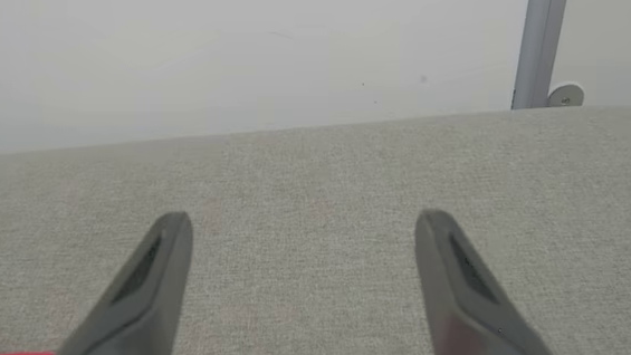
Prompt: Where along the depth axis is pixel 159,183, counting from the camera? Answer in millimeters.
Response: 391 mm.

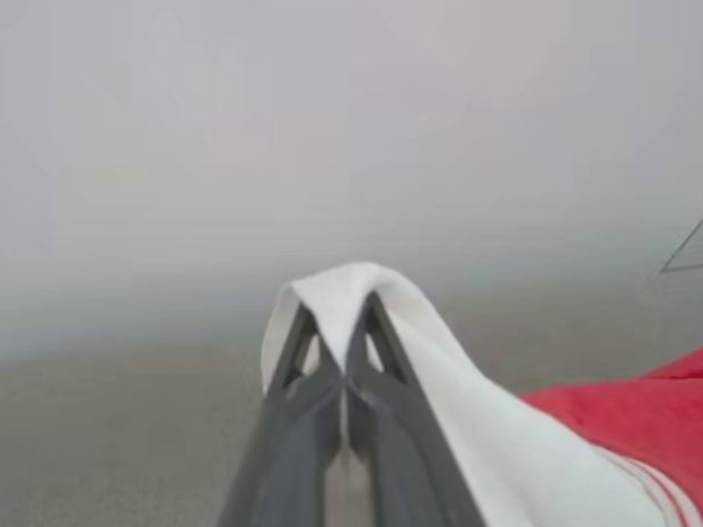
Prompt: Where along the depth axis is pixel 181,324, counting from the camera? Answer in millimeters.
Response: 640 mm.

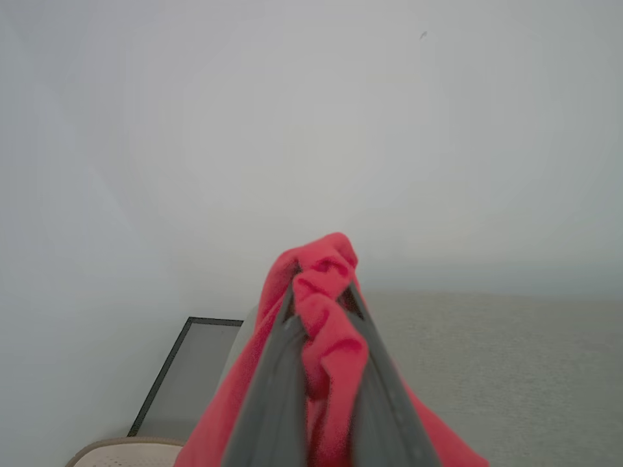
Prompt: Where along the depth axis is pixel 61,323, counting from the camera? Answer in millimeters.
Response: 573 mm.

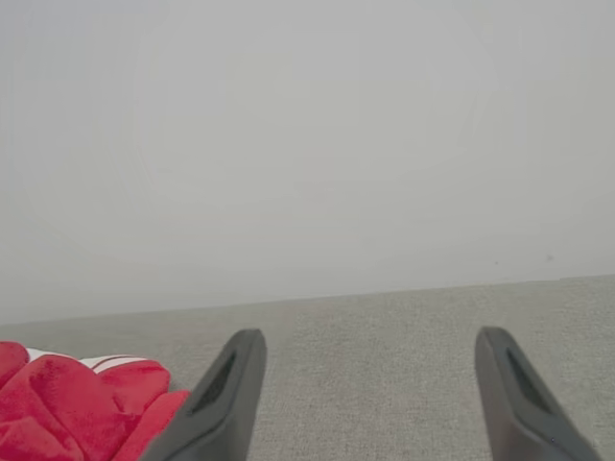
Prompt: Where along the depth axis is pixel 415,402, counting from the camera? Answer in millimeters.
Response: 320 mm.

